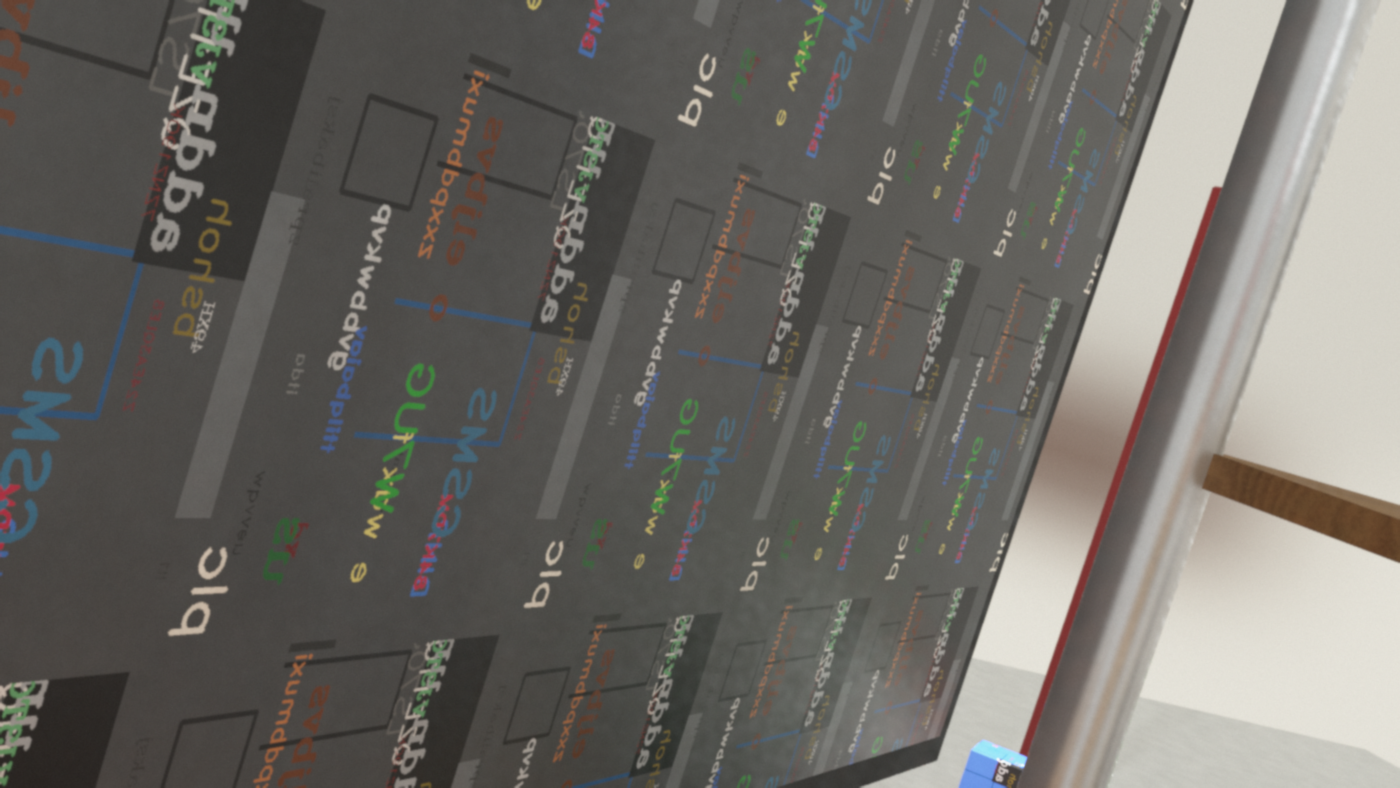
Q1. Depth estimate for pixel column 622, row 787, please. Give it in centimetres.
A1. about 46.2 cm

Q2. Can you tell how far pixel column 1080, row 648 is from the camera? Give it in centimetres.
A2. about 42.2 cm

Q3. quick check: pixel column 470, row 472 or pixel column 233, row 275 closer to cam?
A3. pixel column 233, row 275

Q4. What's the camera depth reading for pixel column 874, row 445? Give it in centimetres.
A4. about 53.8 cm

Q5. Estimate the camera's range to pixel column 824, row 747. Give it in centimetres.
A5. about 58.3 cm

